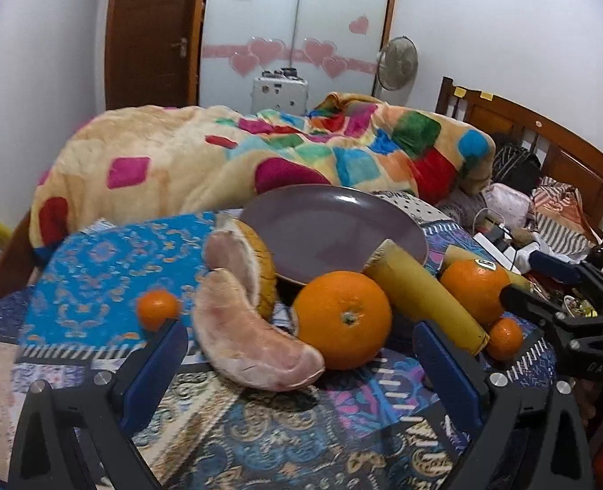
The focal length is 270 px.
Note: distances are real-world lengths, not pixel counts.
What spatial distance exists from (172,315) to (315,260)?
0.135 metres

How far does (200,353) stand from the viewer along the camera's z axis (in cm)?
16.5

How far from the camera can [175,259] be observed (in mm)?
240

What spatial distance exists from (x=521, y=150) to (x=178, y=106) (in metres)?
2.639

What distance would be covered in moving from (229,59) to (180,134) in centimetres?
143.5

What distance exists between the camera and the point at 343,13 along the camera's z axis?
1546 millimetres

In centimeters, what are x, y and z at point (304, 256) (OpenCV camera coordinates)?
(0.3, 1.0, 25.4)

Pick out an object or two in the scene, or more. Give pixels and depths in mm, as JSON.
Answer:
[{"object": "pomelo segment", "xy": [251, 347], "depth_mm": 146}, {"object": "big orange", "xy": [342, 319], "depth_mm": 145}, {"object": "patterned cloth", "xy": [255, 444], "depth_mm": 118}]

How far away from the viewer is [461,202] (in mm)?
706

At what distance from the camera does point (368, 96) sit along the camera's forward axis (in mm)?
1035

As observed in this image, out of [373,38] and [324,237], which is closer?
[324,237]

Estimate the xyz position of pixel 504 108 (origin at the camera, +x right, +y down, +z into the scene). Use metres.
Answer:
(1.086, -0.730, 1.008)

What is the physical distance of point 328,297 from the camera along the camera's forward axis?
0.497ft

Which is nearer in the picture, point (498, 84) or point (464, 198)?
point (464, 198)

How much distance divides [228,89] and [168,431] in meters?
2.101

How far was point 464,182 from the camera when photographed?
0.717 m

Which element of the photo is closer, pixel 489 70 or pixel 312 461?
pixel 312 461

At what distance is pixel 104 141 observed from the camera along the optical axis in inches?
19.10
